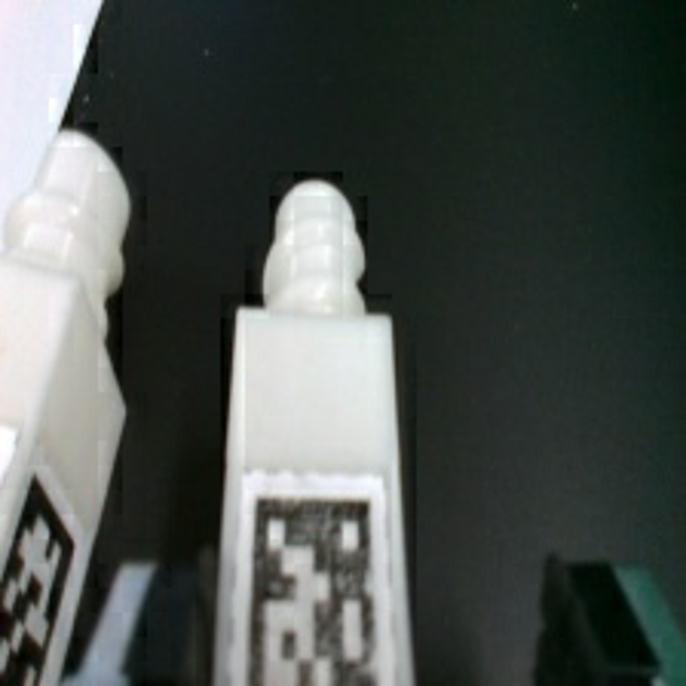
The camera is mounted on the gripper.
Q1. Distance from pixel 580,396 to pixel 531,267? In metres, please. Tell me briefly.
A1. Straight-line distance, pixel 531,267 to pixel 580,396: 0.025 meters.

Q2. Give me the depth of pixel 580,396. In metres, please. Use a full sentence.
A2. The depth of pixel 580,396 is 0.129 meters.

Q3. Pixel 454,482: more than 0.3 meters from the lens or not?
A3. no

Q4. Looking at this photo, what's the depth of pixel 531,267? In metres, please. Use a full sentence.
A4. The estimated depth of pixel 531,267 from the camera is 0.142 meters.

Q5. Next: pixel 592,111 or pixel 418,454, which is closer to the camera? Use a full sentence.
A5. Weighing pixel 592,111 against pixel 418,454 for camera distance, the nearer is pixel 418,454.

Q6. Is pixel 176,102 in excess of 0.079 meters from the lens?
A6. yes

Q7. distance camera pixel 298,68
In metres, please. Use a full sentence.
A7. In camera coordinates, pixel 298,68 has a depth of 0.161 meters.

